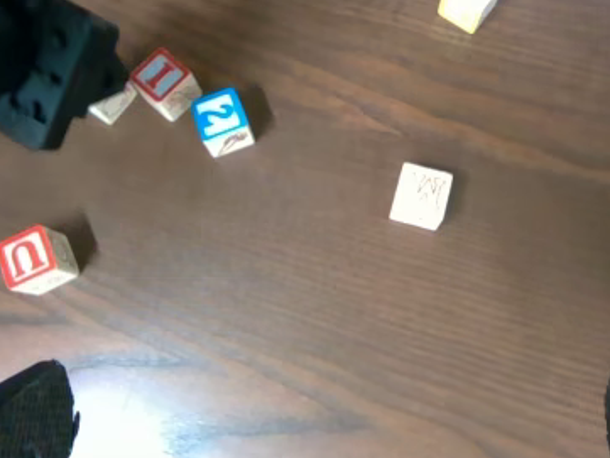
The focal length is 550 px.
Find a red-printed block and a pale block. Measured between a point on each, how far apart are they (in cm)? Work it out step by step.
Red-printed block: at (38, 262), depth: about 31.9 cm
Pale block: at (421, 201), depth: about 32.4 cm
Gap across the image: about 22.7 cm
Depth gap = 32.4 - 31.9 = 0.5 cm
Straight-line distance = sqrt(gap across the image^2 + depth gap^2) = sqrt(22.7^2 + 0.5^2) = 22.7 cm
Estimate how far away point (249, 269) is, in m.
0.35
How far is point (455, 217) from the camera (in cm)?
35.1
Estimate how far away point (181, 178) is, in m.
0.36
